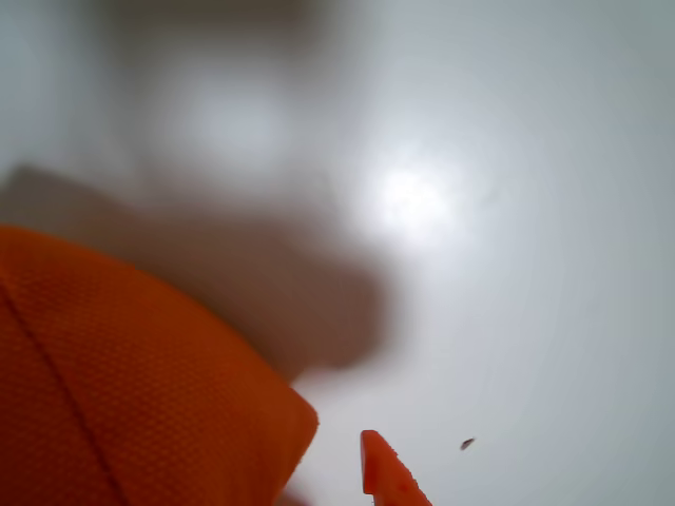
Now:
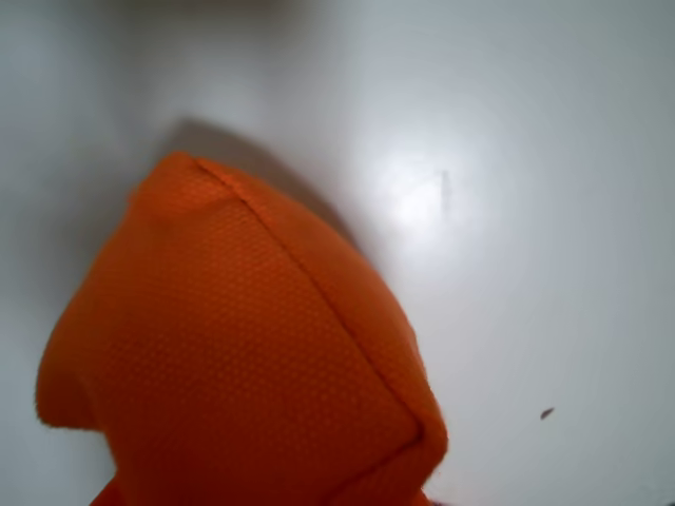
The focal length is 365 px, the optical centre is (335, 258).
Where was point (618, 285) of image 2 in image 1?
[591, 306]
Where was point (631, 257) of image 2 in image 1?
[606, 275]
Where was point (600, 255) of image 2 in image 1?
[569, 271]
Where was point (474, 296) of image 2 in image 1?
[420, 313]
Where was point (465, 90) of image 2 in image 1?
[396, 63]
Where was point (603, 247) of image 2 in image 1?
[572, 261]
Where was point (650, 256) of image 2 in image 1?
[629, 275]
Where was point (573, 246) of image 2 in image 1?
[535, 259]
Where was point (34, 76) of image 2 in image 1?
out of view
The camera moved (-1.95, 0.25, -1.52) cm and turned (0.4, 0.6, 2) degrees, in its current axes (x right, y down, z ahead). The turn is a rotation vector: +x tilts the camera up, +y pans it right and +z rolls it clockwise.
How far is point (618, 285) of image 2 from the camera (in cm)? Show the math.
Same point in image 1: (591, 306)
Lens distortion: small
Without the rotation = (591, 306) rotated by (-0.4, -0.6, -2) degrees = (587, 299)
Shift in x = 587 − 618 = -31 px
Pixels from centre = 587 − 335 = 252 px
Depth = (focal length × move right − pixels from centre × move ahead) ÷ shift = (365 × (-1.95) − 252 × (-1.52)) ÷ (-31) = (-711.75 − (-383.04)) ÷ (-31) = -328.71 ÷ (-31) = 10.6 cm
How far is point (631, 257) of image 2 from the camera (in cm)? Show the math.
Same point in image 1: (606, 275)
Lens distortion: small
Without the rotation = (606, 275) rotated by (-0.4, -0.6, -2) degrees = (601, 268)
Shift in x = 601 − 631 = -30 px
Pixels from centre = 601 − 335 = 266 px
Depth = (focal length × move right − pixels from centre × move ahead) ÷ shift = (365 × (-1.95) − 266 × (-1.52)) ÷ (-30) = (-711.75 − (-404.32)) ÷ (-30) = -307.43 ÷ (-30) = 10.2 cm
